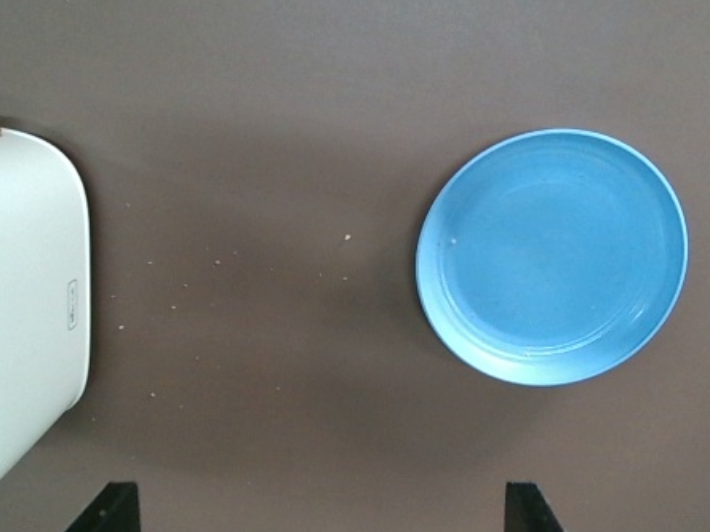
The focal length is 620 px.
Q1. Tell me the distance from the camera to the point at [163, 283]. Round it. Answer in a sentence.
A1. From where the picture was taken, the point at [163, 283] is about 49 centimeters away.

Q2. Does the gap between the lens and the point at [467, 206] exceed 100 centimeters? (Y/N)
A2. N

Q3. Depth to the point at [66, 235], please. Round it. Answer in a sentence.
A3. Measured from the camera, the point at [66, 235] is 43 centimeters away.

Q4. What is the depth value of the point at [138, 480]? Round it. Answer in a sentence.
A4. In camera coordinates, the point at [138, 480] has a depth of 55 centimeters.

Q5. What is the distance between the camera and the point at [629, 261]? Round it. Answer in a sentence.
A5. The distance between the lens and the point at [629, 261] is 47 centimeters.

